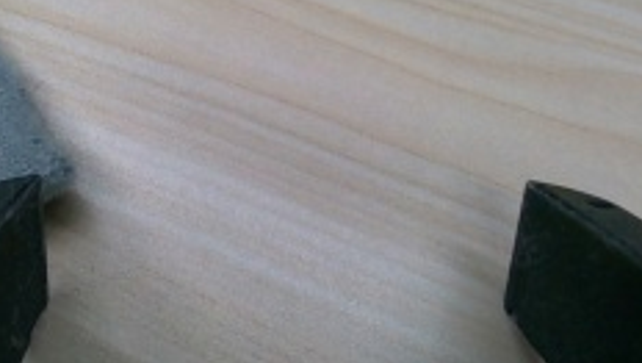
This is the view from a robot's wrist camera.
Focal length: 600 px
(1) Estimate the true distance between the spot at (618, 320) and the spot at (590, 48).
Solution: They're about 8.4 cm apart.
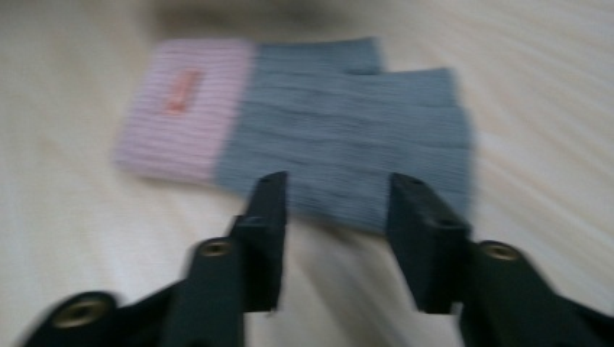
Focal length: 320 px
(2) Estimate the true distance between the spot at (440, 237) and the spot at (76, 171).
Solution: They're about 16.0 cm apart.
